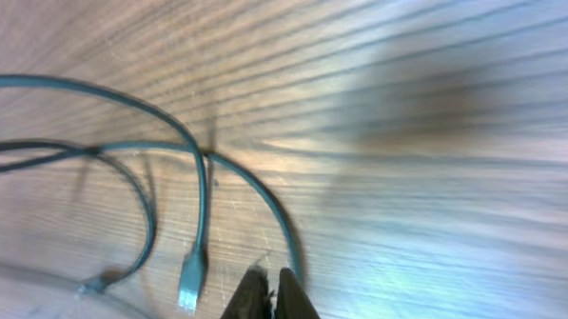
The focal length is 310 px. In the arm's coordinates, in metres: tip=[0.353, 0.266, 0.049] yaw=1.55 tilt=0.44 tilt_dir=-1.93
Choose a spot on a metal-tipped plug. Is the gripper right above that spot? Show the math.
Metal-tipped plug: at (194, 271)
Where the gripper would land: (324, 217)
Offset right in the picture: about -0.077 m
Offset up in the picture: about -0.051 m
Picture right, in the arm's axes = (cos(yaw), sin(yaw)) = (cos(1.55), sin(1.55)) = (0.021, 1.000)
Picture up, in the arm's axes = (-sin(yaw), cos(yaw)) = (-1.000, 0.021)
Move = offset right * picture right + offset up * picture up = -0.077 * (0.021, 1.000) + (-0.051) * (-1.000, 0.021) = (0.049, -0.078) m
New position = tip + move = (0.353, 0.266) + (0.049, -0.078) = (0.402, 0.188) m
Length of the move = sqrt(0.049^2 + (-0.078)^2) = 0.092 m
Lined up (within 0.02 m)? 0.092 >= 0.02, so no
